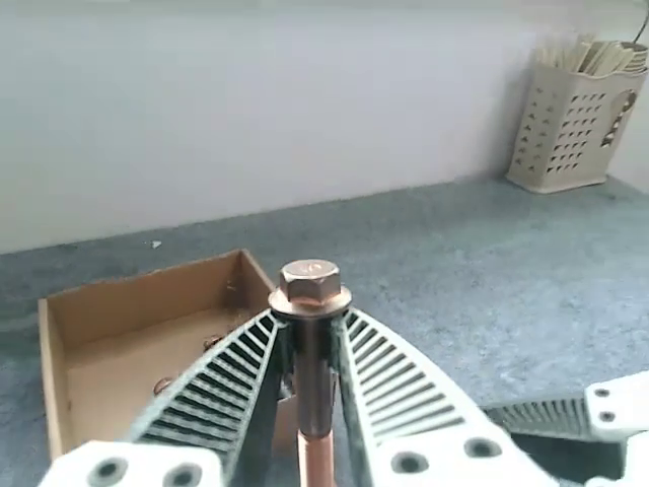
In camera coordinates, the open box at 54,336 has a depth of 309 mm.
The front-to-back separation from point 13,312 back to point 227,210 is 143 mm.
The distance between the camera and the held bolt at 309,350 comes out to 113 mm.
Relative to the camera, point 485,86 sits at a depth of 567 mm.
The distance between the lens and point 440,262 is 482 mm.
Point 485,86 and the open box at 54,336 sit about 525 mm from each other.
